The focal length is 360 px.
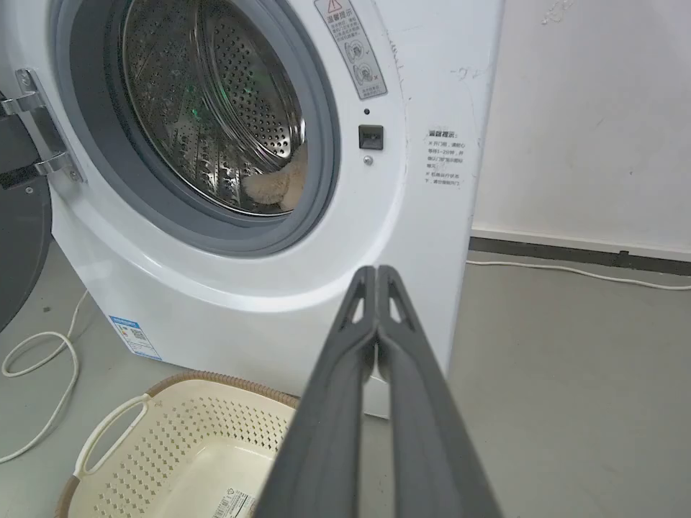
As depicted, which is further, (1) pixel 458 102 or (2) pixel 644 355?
(2) pixel 644 355

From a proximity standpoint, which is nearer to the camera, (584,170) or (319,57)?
(319,57)

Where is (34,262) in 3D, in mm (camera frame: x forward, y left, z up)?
(465, 400, -5)

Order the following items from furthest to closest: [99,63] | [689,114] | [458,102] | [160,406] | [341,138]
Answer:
[689,114] → [160,406] → [99,63] → [341,138] → [458,102]

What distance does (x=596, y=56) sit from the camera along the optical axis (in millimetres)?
613

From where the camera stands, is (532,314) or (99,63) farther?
(532,314)

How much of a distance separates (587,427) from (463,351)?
0.237 metres

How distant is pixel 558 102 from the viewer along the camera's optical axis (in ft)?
2.217

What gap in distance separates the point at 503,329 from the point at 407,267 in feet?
1.549

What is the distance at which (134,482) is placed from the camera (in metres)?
0.487

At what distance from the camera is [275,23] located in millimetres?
282

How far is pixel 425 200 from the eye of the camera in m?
0.312

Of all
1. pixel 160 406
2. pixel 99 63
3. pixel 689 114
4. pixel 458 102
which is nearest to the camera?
pixel 458 102

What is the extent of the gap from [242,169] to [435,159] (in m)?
0.439

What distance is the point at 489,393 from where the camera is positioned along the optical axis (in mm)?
616

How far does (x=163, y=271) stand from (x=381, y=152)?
0.385 m

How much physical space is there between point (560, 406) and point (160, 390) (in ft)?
2.088

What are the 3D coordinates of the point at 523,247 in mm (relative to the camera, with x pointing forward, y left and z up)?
(877, -455, 31)

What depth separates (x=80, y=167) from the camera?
1.532 ft

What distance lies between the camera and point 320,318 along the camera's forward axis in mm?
459

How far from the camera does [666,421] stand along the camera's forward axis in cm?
53.6

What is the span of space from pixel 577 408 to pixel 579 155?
0.509 meters

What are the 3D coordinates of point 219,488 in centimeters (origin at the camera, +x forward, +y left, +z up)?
(53.1, 18.8, -34.2)
